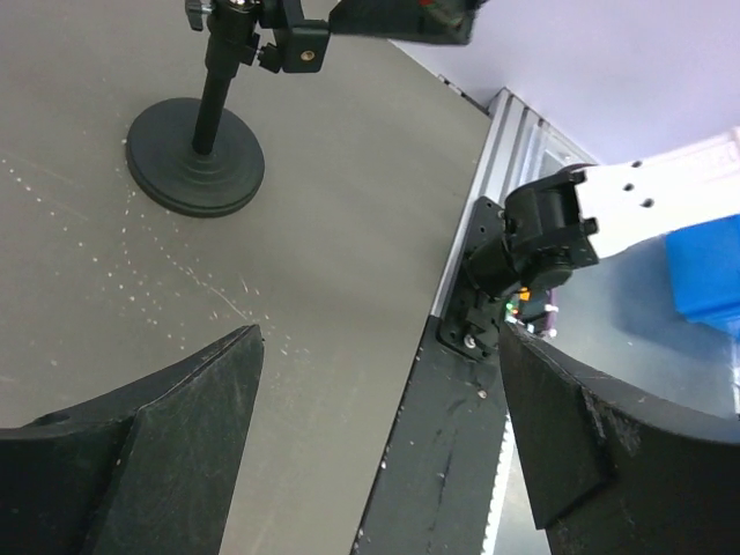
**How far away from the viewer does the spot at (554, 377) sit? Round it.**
10 centimetres

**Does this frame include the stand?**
Yes

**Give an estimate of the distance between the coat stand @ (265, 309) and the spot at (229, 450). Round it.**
This image doesn't seem to have a coat stand in it.

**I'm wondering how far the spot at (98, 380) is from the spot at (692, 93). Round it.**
74 centimetres

